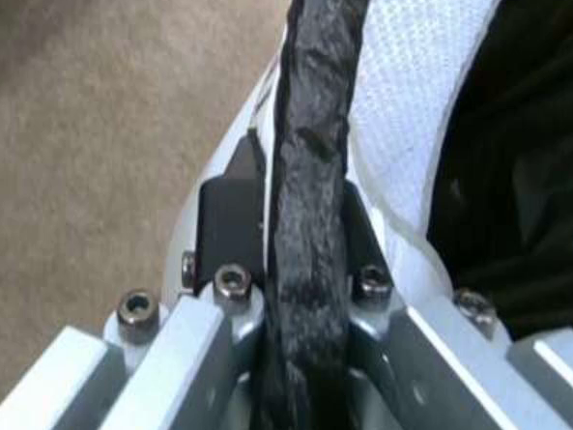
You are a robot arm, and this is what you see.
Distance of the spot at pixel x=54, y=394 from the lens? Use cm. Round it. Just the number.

7

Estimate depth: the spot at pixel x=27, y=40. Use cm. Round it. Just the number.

53

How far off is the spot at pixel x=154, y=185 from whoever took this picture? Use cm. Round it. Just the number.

54

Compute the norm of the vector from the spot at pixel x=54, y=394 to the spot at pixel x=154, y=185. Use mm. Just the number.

487

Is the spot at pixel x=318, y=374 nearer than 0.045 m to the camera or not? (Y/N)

N

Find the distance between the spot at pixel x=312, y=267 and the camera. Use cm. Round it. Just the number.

10

